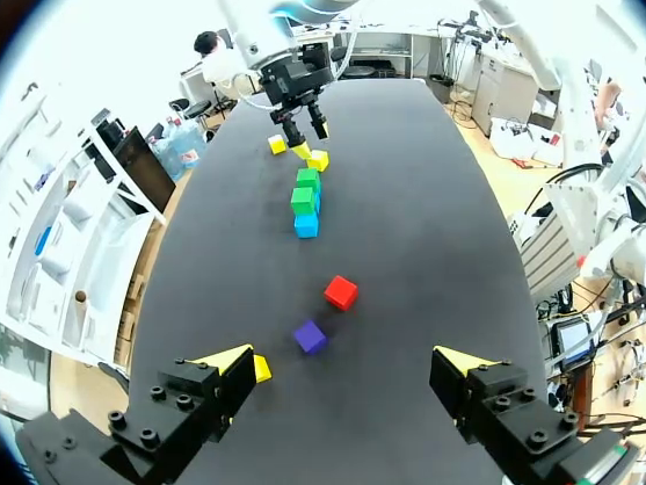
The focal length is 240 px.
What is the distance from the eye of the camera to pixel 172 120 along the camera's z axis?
5.680 ft

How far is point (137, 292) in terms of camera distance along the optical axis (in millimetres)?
1278

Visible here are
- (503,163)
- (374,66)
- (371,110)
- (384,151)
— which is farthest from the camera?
(374,66)

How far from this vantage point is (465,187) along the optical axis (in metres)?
0.399

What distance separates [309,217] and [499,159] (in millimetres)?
1930

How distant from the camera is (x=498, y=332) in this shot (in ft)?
0.833

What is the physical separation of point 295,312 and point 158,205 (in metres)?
1.909

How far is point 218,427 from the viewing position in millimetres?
62

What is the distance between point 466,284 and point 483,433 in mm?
301

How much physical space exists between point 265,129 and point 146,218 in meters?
1.454

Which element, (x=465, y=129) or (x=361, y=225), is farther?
(x=465, y=129)

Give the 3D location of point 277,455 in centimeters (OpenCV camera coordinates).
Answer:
(-6.4, 26.3, 21.5)

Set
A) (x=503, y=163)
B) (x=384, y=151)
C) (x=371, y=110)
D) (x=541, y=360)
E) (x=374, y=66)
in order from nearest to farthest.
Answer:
(x=541, y=360) < (x=384, y=151) < (x=371, y=110) < (x=503, y=163) < (x=374, y=66)

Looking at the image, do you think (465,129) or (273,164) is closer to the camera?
(273,164)

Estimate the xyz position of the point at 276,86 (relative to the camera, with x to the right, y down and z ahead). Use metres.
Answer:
(-0.082, -0.262, 0.345)

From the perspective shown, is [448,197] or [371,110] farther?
[371,110]

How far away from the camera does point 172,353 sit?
1.015 feet

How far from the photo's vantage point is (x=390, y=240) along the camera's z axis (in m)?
0.361

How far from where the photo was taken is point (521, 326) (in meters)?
0.248

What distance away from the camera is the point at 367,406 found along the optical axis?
240 millimetres

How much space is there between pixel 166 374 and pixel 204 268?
0.359 m

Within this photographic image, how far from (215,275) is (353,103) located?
58.3cm

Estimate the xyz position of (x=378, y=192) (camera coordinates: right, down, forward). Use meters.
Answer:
(0.097, -0.090, 0.419)
